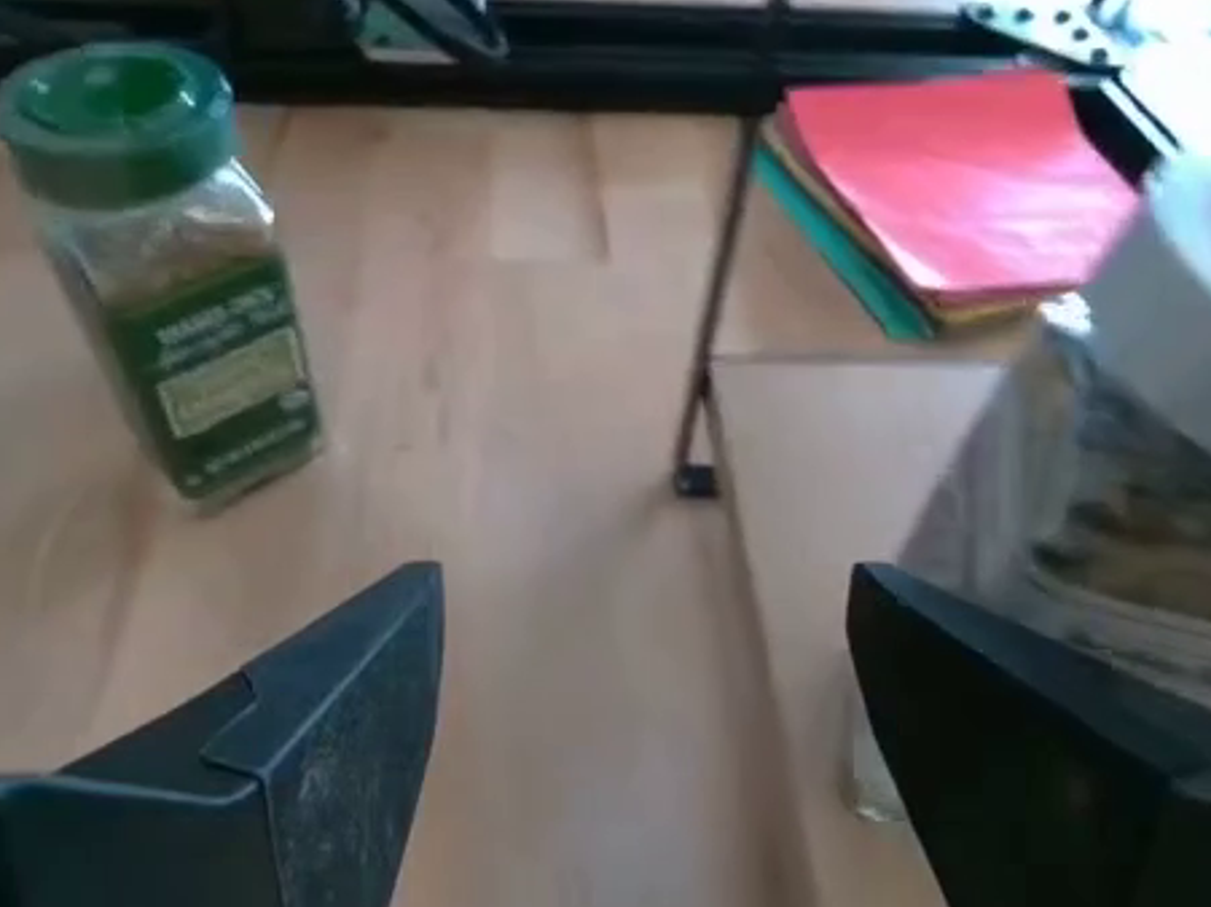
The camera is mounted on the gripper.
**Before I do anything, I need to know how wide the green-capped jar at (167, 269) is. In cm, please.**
Around 4.4 cm.

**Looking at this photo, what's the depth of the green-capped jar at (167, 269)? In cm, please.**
Around 18.1 cm.

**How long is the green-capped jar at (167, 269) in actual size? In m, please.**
Around 0.109 m.

